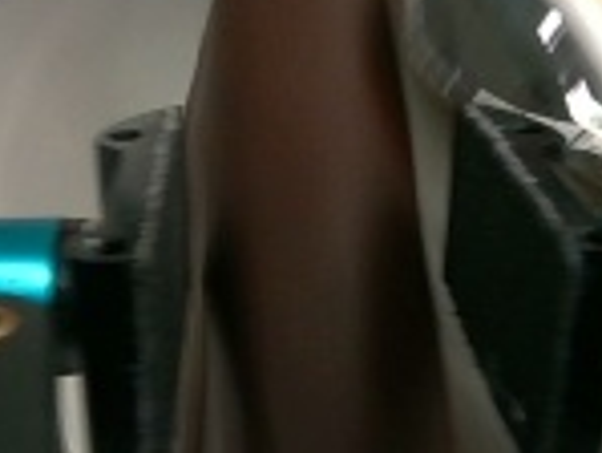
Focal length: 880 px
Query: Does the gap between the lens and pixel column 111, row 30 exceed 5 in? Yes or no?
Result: yes
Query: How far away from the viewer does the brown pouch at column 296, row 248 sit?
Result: 3.8 in
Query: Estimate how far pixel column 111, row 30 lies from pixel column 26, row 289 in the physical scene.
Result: 3.4 in
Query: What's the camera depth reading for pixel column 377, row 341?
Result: 3.6 in
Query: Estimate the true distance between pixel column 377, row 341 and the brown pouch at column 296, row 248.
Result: 0.5 in
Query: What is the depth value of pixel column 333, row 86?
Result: 4.1 in
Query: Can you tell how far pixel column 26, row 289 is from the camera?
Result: 3.2 in
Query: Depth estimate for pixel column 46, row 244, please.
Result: 3.3 in
